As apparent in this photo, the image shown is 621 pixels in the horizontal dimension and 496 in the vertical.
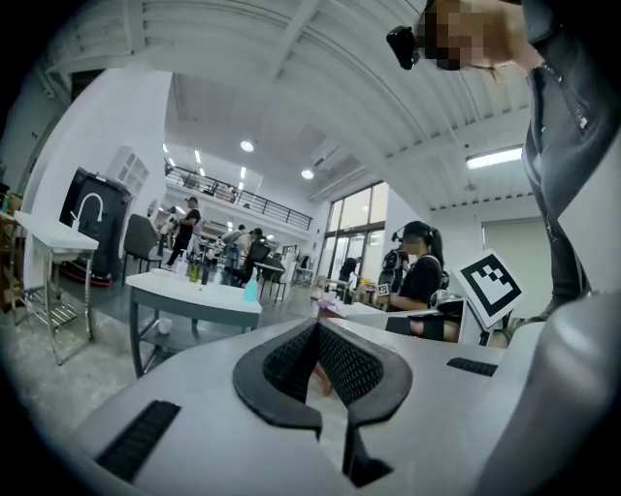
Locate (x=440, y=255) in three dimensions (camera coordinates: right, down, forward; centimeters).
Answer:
(73.1, 4.8, 70.2)

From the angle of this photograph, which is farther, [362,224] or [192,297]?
[362,224]

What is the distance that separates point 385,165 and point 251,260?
2563mm

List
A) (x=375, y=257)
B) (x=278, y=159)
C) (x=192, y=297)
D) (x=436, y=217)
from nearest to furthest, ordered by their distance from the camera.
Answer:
(x=192, y=297)
(x=436, y=217)
(x=375, y=257)
(x=278, y=159)

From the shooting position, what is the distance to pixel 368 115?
4.262 feet

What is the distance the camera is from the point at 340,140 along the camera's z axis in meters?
1.564

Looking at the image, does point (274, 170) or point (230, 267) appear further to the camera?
point (274, 170)

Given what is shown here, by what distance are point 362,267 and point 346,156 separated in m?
4.000

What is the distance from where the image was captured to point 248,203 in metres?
6.452

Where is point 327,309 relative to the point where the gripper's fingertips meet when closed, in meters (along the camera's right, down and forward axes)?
(0.105, 0.488, 1.097)

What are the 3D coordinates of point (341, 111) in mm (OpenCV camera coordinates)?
(308, -1569, 1328)

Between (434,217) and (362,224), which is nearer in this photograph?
(434,217)

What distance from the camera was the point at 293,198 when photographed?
288.83 inches

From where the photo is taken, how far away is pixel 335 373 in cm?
8.7

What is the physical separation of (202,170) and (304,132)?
5.226m

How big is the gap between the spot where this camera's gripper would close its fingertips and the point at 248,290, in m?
0.837

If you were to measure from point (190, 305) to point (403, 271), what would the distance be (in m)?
2.969

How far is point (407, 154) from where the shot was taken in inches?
62.82

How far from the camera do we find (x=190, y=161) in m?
5.093

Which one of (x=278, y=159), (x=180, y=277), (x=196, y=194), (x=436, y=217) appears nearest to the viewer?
(x=180, y=277)

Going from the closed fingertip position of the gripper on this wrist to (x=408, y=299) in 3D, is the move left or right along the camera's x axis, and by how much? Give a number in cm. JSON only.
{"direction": "right", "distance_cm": 48.9}

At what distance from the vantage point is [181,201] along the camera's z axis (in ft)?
15.708

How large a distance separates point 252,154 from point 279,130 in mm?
1996

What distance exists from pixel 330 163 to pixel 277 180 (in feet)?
9.839

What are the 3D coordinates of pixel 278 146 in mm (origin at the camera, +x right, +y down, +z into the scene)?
(-1501, -4271, 5437)

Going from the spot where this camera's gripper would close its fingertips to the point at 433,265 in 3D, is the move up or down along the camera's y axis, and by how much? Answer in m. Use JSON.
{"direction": "down", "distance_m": 0.046}

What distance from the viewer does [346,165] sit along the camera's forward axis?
5541 mm
